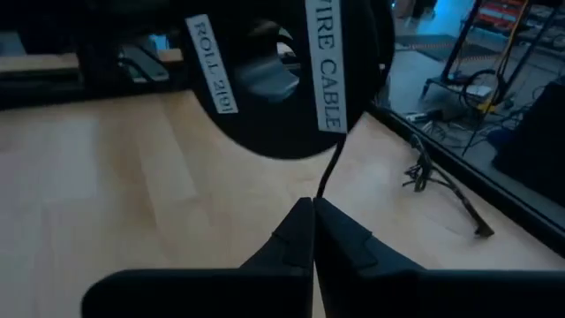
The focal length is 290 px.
Prompt: The spool at (264, 97) to the surface at (530, 111), how far?
Response: 187.3 cm

Prompt: The surface at (383, 196) to the surface at (103, 70), how far?
Response: 39.1 cm

Prompt: The surface at (11, 146) to the surface at (323, 94), how far?
Response: 37.4 cm

Prompt: The surface at (123, 233) to the surface at (365, 215), how far?
Response: 22.5 cm

Prompt: Distance of the spool at (264, 97) from the lens?
Response: 9.5 cm

Prompt: Depth of the surface at (123, 233) from the viewer?
Response: 24.1 cm

Prompt: Depth to the surface at (103, 70), please.
Response: 38.2 cm

Prompt: Looking at this photo, what's the depth of the surface at (365, 215)?
Response: 29.2 cm

